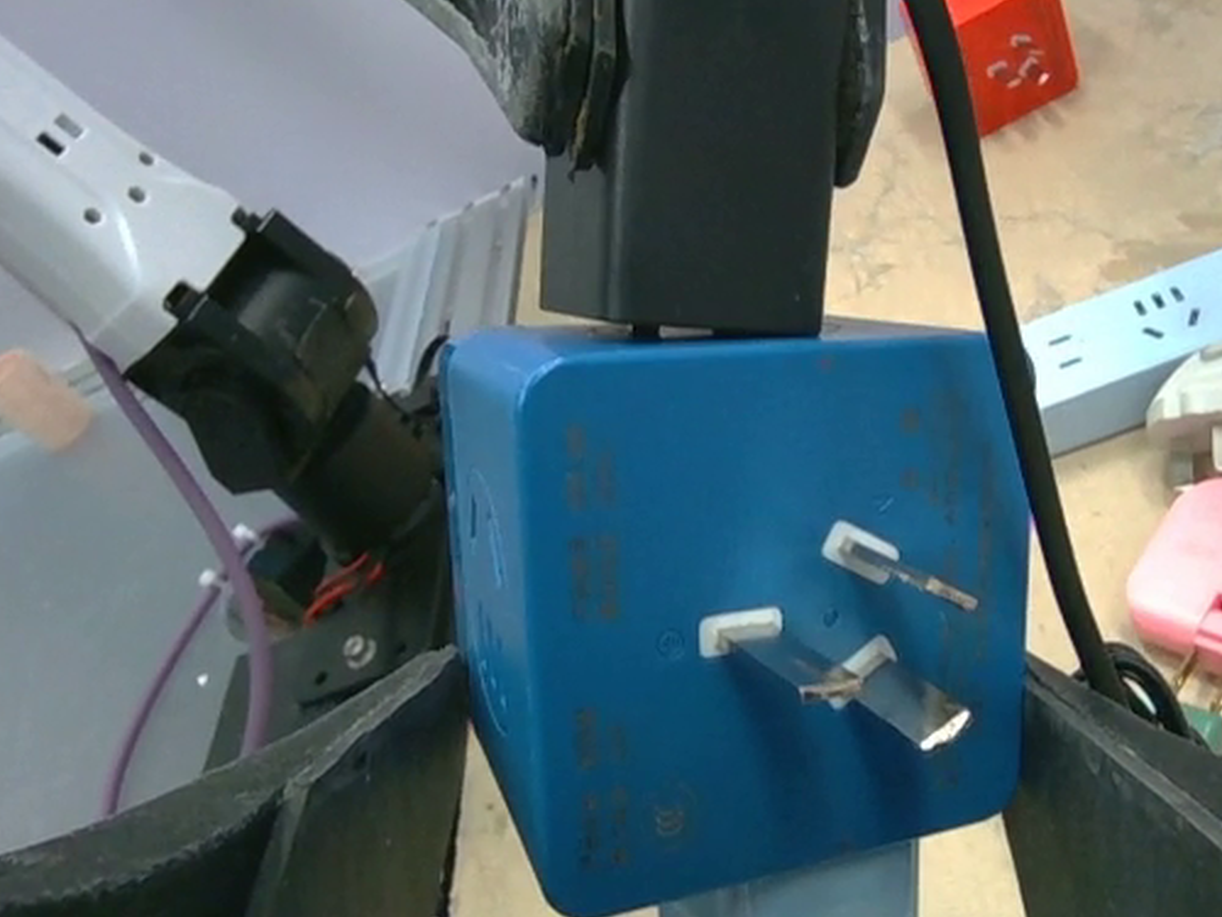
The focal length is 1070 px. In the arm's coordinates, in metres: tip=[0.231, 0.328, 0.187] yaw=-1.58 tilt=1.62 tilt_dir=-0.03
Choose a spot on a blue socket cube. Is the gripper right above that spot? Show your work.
Blue socket cube: pixel (617, 605)
Going straight down, the gripper lands: below the image
Offset right in the image ≈ 0.007 m
Offset up in the image ≈ -0.026 m, after correcting for the viewing angle (in raw pixels, the point is above the landing spot)
Image right, in the arm's axes = (cos(yaw), sin(yaw)) = (cos(-1.58), sin(-1.58)) = (-0.009, -1.000)
Image up, in the arm's axes = (-sin(yaw), cos(yaw)) = (1.000, -0.009)
Move = offset right × image right + offset up × image up = 0.007 × (-0.009, -1.000) + (-0.026) × (1.000, -0.009) = (-0.026, -0.007) m
New position = tip + move = (0.231, 0.328) + (-0.026, -0.007) = (0.205, 0.321) m
Length of the move = √((-0.026)² + (-0.007)²) = 0.027 m
Lined up (within 0.02 m)? 0.027 ≥ 0.02, so no
